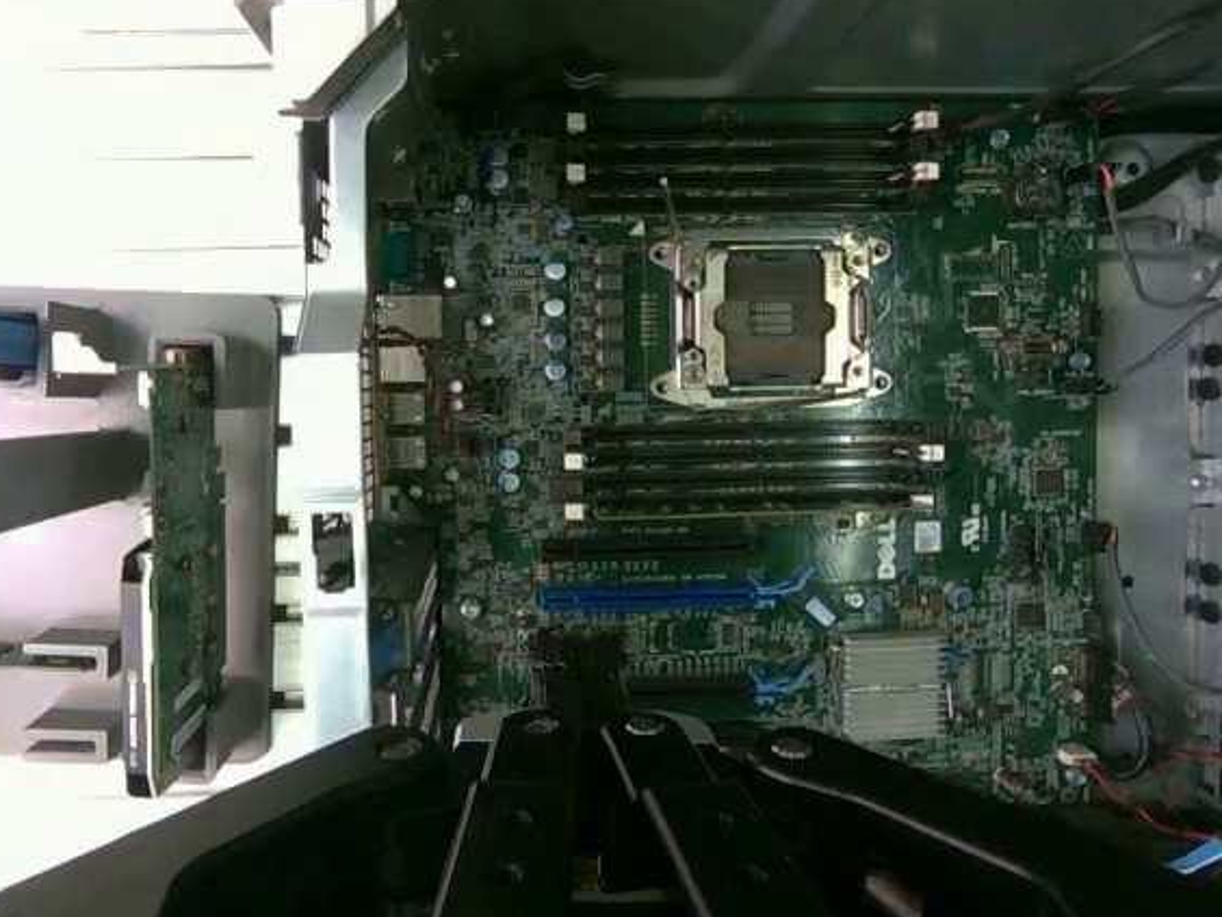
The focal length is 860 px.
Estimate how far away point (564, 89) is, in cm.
34.0
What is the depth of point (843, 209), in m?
0.356
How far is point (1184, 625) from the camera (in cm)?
37.9
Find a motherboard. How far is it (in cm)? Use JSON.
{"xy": [737, 373], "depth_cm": 35.8}
